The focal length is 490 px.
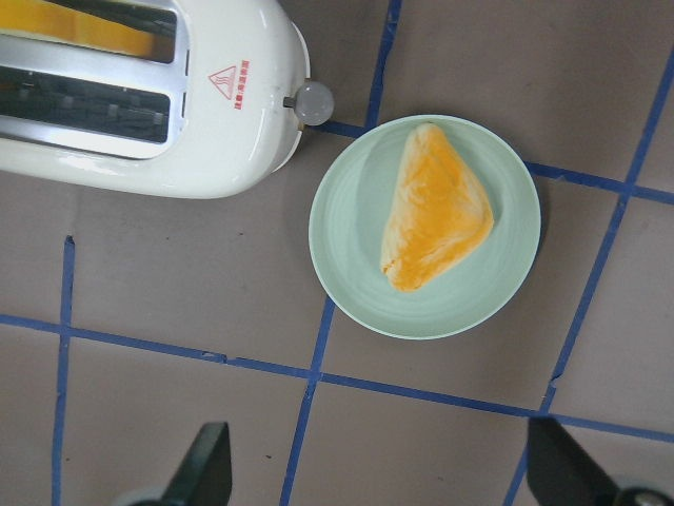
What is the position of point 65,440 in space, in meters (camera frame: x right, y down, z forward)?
(-0.289, 0.199, 0.505)

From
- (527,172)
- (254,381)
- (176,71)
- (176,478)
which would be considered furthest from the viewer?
(254,381)

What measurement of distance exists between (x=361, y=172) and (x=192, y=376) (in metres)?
0.263

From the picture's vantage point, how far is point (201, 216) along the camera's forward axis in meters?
0.439

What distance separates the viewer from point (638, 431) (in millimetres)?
507

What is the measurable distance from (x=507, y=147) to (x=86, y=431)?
0.496m

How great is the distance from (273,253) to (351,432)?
0.679ft

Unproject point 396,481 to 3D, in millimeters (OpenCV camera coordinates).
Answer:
(57, 248, 522)

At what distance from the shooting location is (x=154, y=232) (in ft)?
1.453

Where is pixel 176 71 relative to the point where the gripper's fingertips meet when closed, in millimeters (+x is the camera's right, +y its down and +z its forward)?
(-101, -156, 102)

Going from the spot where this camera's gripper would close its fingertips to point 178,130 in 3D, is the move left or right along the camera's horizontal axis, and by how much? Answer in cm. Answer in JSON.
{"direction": "left", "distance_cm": 10.2}

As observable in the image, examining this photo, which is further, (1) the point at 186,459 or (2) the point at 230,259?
(2) the point at 230,259

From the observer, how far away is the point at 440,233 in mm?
398

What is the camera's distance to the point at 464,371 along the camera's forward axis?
48.5cm

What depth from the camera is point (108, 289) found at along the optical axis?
1.504ft

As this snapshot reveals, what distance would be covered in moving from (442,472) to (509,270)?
237 millimetres

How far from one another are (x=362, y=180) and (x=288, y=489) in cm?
34.2

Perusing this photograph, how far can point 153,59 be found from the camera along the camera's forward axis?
264 mm

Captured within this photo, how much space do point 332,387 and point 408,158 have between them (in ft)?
0.789

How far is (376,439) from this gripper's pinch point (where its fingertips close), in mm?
374

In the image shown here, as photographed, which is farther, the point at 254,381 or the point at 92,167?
the point at 254,381

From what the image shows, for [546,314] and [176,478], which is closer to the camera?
[176,478]

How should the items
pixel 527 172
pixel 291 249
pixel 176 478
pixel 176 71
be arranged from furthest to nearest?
pixel 291 249 > pixel 527 172 > pixel 176 71 > pixel 176 478

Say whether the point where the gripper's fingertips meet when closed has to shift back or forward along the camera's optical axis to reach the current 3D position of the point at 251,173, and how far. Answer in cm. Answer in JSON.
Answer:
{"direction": "forward", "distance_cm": 11.9}

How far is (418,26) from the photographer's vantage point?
15.59 inches

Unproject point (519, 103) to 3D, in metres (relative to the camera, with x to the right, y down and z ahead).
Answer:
(0.150, -0.124, 0.413)

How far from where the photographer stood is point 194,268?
1.485 feet
